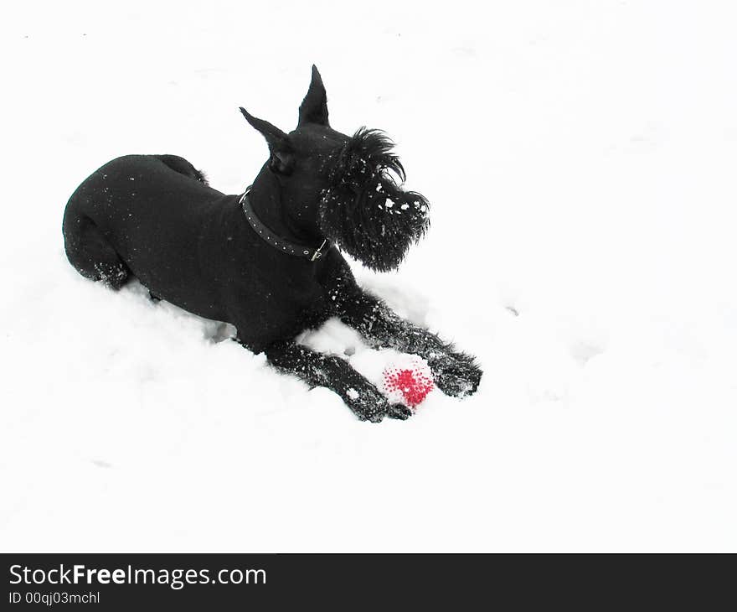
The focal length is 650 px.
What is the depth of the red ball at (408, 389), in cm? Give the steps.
Opposite edges: (383, 385), (434, 385)
Physical size: about 23.8 cm
Apparent size = 434 - 383 = 51 px
Depth = focal length * physical size / apparent size = 650 * 23.8 / 51 = 303.3 cm
